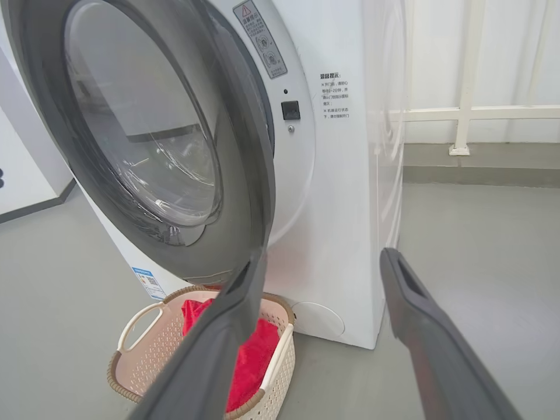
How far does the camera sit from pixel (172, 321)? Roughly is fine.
Pixel (172, 321) has a depth from the camera of 63 cm.
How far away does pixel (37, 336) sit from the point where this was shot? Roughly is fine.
The depth of pixel (37, 336) is 84 cm.
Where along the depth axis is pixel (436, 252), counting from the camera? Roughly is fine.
Pixel (436, 252) has a depth from the camera of 78 cm.
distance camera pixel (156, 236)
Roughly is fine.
Pixel (156, 236) is at a depth of 56 cm.
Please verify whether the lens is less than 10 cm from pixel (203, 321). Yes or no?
yes
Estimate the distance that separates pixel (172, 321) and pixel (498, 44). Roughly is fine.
The segment joining pixel (172, 321) and pixel (498, 44) has a length of 140 cm.
